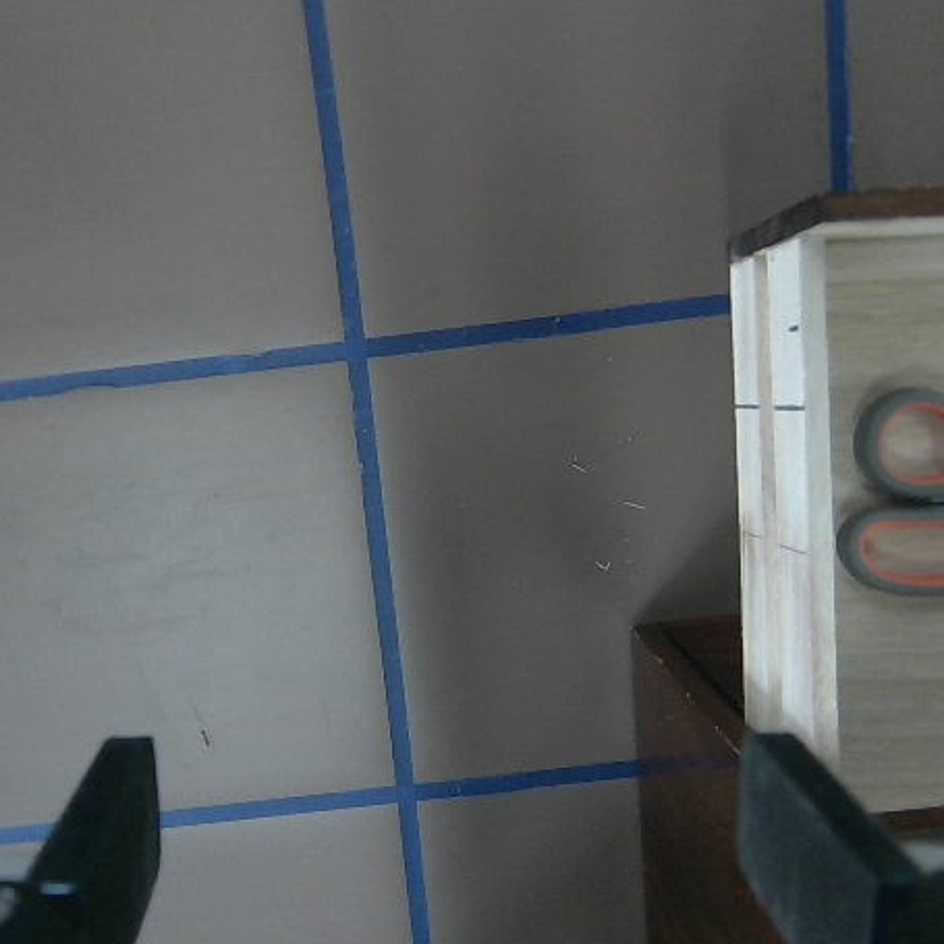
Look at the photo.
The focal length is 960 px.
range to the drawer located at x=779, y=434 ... 350 mm
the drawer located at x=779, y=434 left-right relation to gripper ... right
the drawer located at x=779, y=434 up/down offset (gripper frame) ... 54 mm up
